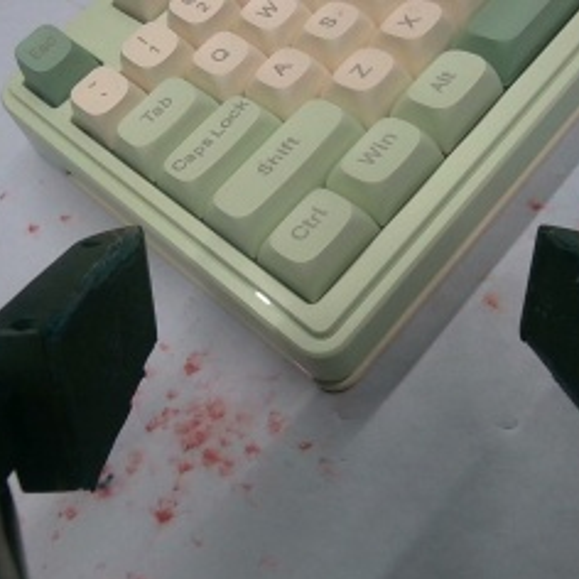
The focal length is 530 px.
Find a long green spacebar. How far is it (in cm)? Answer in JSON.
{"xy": [511, 30], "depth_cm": 12.3}
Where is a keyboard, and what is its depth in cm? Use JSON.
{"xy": [317, 136], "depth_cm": 12.3}
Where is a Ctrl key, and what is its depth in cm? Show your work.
Location: (325, 234)
Endpoints: (283, 280), (351, 203)
Size in the image = √((351 − 283)² + (280 − 203)²) = 103 px
Physical size ≈ 2.2 cm
Distance from the camera = focal length × physical size / size in the image = 530 × 2.2 / 103 = 11.3 cm
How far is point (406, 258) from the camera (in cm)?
11.4
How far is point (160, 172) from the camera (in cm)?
13.1
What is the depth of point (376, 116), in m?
0.127
